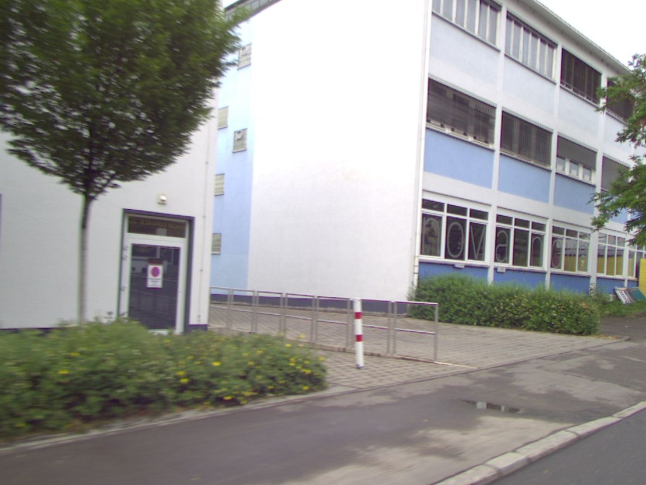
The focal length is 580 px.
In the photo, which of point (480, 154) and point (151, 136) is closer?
point (151, 136)

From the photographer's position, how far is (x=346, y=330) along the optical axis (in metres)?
13.1

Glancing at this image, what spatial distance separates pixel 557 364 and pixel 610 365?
867 mm

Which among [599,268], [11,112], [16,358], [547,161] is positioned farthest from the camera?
[599,268]

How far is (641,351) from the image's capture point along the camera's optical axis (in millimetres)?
10519

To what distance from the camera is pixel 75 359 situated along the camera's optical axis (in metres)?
4.91

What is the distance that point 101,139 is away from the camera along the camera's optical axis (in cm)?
770

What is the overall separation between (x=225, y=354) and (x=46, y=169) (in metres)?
3.55

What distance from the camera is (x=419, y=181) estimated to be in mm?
16759

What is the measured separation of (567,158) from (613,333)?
1226 centimetres

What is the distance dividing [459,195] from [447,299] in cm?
402

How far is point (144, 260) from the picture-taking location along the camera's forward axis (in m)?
12.6

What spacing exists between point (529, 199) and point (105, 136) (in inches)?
650

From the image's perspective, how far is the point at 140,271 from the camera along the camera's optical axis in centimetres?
1252

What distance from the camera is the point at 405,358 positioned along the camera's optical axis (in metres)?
9.41

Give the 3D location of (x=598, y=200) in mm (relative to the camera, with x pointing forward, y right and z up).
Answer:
(25059, 11890, 1741)

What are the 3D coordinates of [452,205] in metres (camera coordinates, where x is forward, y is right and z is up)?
(21.08, 4.71, 1.27)

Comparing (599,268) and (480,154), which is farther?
(599,268)

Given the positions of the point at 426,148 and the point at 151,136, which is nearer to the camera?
the point at 151,136

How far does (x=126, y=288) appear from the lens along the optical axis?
1225 centimetres

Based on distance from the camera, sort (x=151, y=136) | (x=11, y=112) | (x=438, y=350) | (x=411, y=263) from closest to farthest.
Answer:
(x=11, y=112) < (x=151, y=136) < (x=438, y=350) < (x=411, y=263)

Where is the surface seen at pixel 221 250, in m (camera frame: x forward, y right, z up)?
(24.03, -4.22, -0.36)

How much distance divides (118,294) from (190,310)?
1712 millimetres
